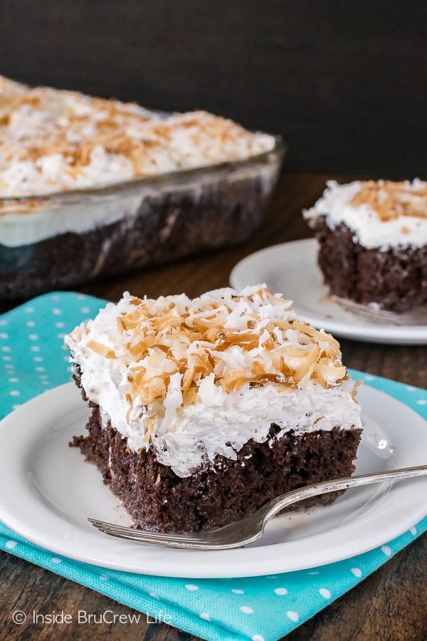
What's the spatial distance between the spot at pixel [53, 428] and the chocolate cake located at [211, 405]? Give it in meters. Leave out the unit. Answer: 0.093
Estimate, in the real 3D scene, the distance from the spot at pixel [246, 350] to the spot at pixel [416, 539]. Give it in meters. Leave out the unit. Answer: 0.085
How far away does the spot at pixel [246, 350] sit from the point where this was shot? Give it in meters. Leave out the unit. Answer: 0.424
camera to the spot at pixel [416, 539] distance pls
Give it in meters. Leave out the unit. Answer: 0.425
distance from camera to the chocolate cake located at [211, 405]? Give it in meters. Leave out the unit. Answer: 0.402
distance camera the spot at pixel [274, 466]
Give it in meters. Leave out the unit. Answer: 0.431
